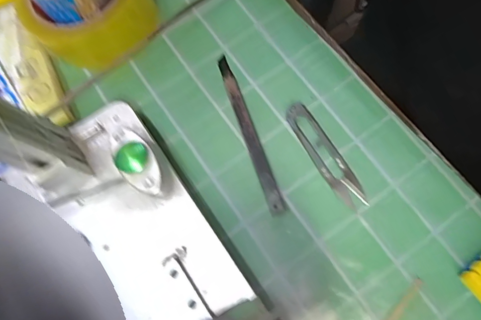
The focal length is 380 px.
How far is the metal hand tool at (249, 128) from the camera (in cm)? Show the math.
Opposite edges: (218, 58), (281, 214)
Real span across the view ≈ 14.2 cm
Apparent span = sqrt((281 - 218)^2 + (214 - 58)^2) = 168 px
Distance from the camera = focal length * real span / apparent span = 380 * 14.2 / 168 = 32.1 cm
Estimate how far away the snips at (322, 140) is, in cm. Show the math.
Opposite edges: (292, 103), (365, 205)
Real span across the view ≈ 10.4 cm
Apparent span = sqrt((365 - 292)^2 + (205 - 103)^2) = 125 px
Distance from the camera = focal length * real span / apparent span = 380 * 10.4 / 125 = 31.6 cm
